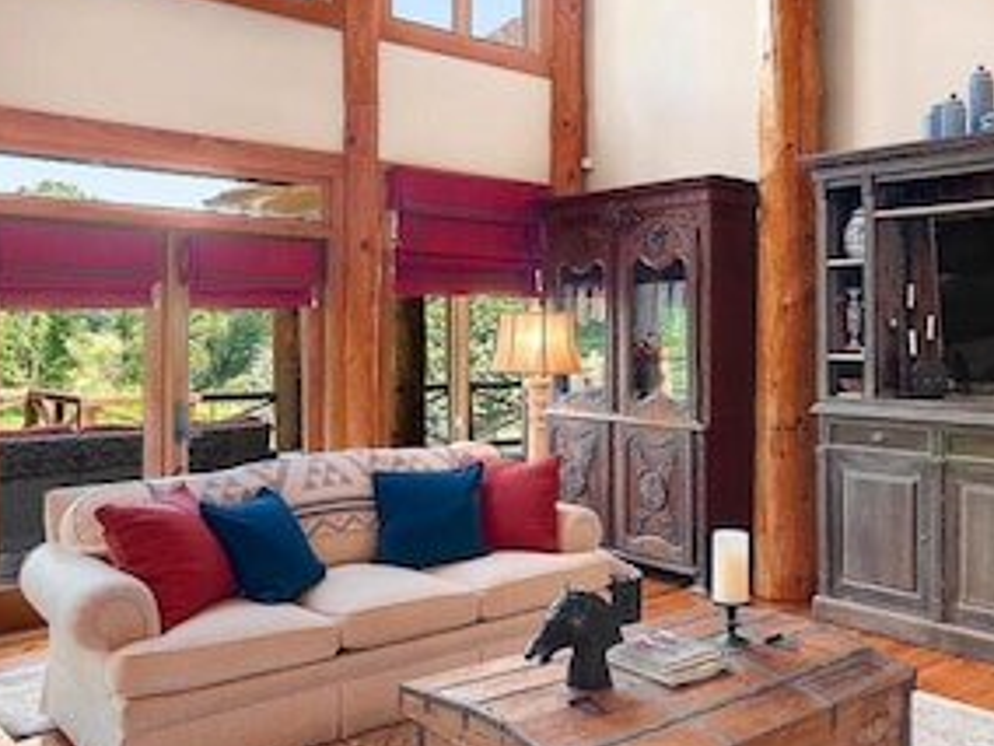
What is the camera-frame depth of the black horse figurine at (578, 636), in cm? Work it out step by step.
Opposite edges: (575, 587), (575, 696)
Actual size across the line of sight ≈ 27.7 cm
Size in the image = 696 − 587 = 109 px
Focal length ≈ 1040 px
Distance = focal length × actual size / size in the image = 1040 × 27.7 / 109 = 264.3 cm
